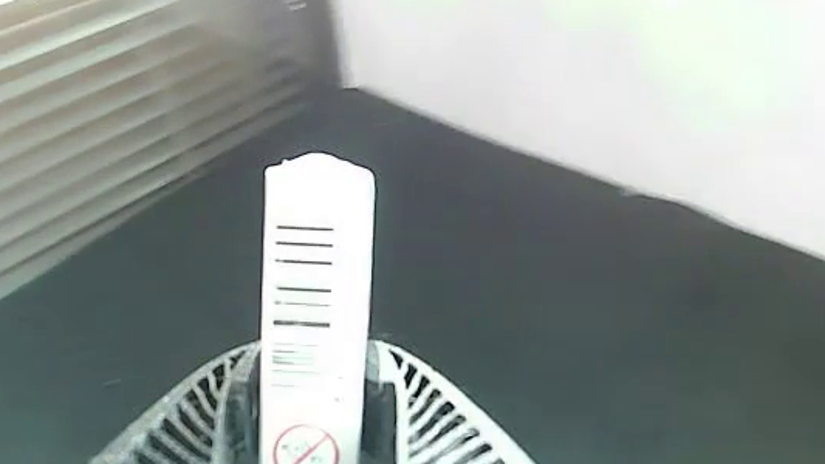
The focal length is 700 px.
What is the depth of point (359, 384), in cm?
12.4
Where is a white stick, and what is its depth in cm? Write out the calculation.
Location: (308, 272)
Edges: (260, 358), (364, 361)
Span in pixels = √((364 - 260)² + (361 - 358)²) = 104 px
True span ≈ 1.8 cm
Distance = focal length · true span / span in pixels = 700 · 1.8 / 104 = 12.1 cm
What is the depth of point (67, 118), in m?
0.628
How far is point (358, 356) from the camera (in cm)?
12.4
